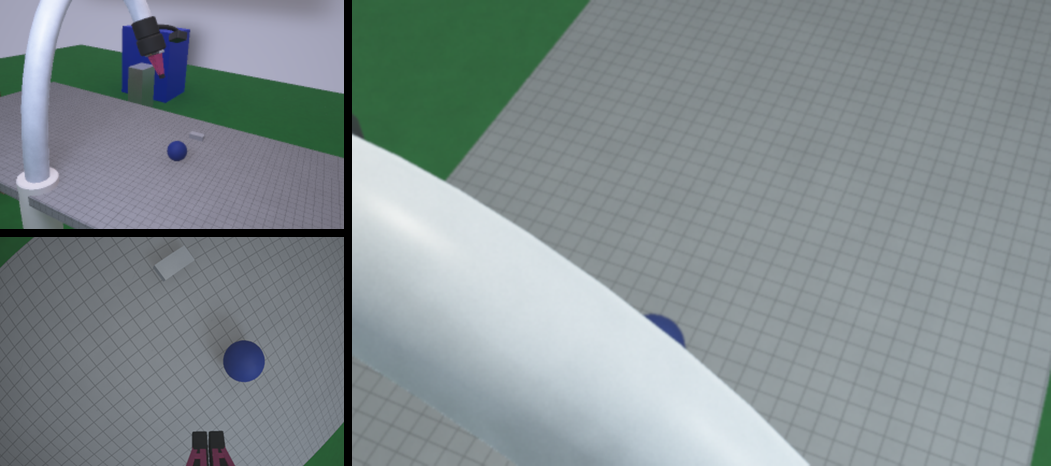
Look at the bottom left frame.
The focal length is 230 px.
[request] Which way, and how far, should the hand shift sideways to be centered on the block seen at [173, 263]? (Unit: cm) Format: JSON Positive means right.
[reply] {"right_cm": -3.2}
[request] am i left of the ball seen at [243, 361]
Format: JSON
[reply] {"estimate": true}
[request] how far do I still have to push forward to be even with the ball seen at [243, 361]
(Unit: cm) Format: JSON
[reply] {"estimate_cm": 17.0}
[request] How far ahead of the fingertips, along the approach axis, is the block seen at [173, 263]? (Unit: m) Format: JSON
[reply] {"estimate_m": 0.214}
